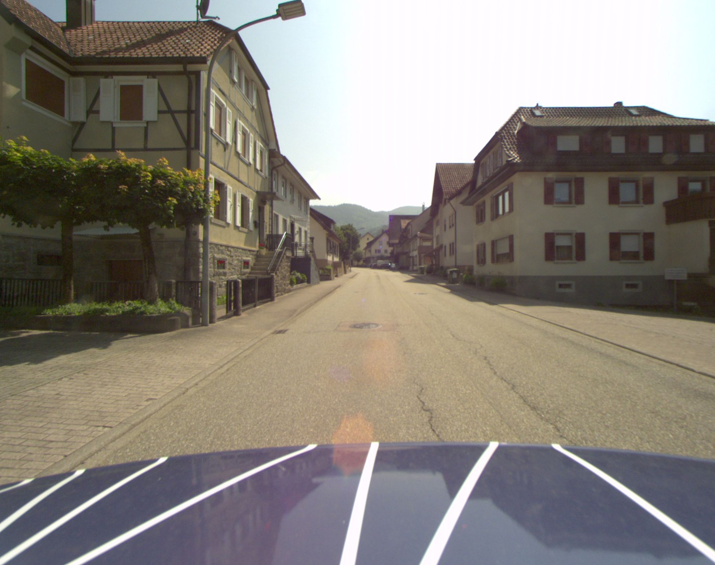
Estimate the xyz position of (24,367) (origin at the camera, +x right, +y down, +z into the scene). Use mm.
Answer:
(-4937, 1252, 5580)

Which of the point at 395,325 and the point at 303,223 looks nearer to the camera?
the point at 395,325

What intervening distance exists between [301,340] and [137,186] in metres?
4.42

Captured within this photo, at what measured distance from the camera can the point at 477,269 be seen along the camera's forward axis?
87.1 feet

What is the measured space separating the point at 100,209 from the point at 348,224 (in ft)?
227

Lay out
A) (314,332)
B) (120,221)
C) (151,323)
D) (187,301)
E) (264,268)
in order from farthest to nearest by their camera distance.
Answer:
(264,268), (187,301), (314,332), (151,323), (120,221)

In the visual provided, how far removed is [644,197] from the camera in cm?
1768

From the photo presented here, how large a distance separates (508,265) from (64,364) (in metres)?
19.5

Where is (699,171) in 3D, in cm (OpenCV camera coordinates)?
(1808, -586, 1742)

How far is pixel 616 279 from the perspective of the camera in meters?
17.9

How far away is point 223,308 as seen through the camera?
11997 millimetres

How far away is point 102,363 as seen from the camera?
19.5ft

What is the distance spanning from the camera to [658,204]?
58.1ft

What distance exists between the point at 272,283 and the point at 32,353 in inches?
309

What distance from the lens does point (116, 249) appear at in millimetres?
11111

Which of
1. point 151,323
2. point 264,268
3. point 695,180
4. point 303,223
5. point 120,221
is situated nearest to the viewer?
point 120,221

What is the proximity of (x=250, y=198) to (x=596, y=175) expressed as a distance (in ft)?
57.8

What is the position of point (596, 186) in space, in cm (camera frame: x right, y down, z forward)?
(1275, -508, 1787)

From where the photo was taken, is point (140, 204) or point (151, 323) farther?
point (151, 323)

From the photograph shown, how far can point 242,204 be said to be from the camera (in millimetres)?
15022

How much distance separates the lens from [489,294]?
17.9 meters

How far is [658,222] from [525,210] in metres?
7.08

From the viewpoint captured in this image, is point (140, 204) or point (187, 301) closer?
point (140, 204)
